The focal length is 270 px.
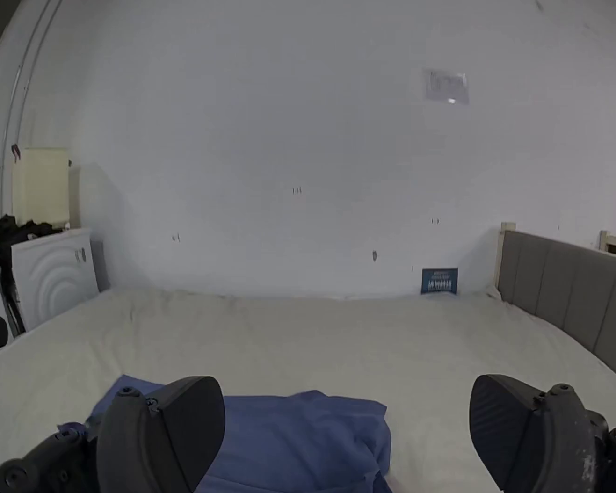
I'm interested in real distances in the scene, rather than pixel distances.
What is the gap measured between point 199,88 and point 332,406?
1431mm

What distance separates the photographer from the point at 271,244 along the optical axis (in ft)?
3.943

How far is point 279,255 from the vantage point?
47.38 inches

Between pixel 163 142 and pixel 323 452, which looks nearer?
pixel 323 452

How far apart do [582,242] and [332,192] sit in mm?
1449

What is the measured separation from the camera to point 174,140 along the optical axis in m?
1.199

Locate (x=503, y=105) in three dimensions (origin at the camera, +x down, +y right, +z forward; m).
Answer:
(-0.708, 0.914, 0.925)

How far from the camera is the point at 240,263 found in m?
1.239

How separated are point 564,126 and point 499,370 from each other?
1380mm

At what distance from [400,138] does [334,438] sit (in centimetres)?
110.2

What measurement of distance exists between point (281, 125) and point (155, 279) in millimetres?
1035

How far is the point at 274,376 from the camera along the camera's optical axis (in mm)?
591

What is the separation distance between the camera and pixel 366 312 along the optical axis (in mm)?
950

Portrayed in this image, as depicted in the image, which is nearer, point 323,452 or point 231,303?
point 323,452

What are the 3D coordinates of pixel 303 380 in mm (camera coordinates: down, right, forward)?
(313, -19, 574)

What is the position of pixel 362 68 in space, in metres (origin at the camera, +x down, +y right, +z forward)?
(-0.807, 0.216, 1.014)

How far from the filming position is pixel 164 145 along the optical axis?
47.70 inches

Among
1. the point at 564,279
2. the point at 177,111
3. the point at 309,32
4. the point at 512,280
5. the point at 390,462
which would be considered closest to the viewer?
the point at 390,462

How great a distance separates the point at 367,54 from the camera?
0.997 m

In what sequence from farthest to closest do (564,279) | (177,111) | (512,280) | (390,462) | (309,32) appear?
(177,111)
(309,32)
(512,280)
(564,279)
(390,462)

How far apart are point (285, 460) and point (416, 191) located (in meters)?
1.070

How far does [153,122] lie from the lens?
1203 millimetres

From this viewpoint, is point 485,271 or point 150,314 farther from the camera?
point 485,271
